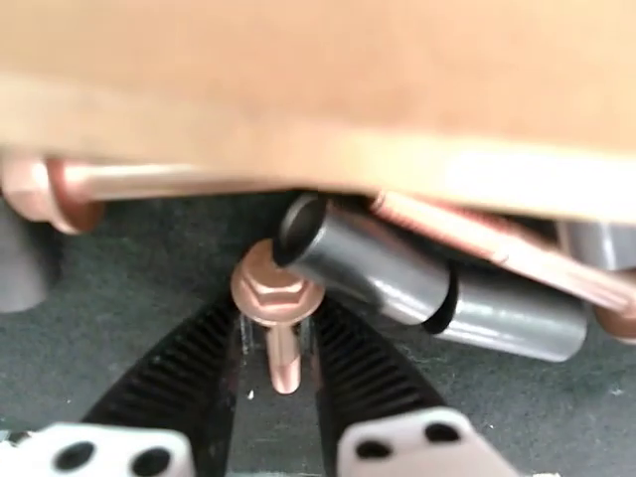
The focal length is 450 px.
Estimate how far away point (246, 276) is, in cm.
9.5
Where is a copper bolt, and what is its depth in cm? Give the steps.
Location: (270, 295)
Opposite edges: (260, 324), (323, 295)
Size in pixels = sqrt((323 - 260)^2 + (324 - 295)^2) = 69 px
True size: about 1.5 cm
Depth = focal length * true size / size in pixels = 450 * 1.5 / 69 = 9.8 cm
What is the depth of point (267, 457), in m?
0.174
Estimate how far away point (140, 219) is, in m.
0.104
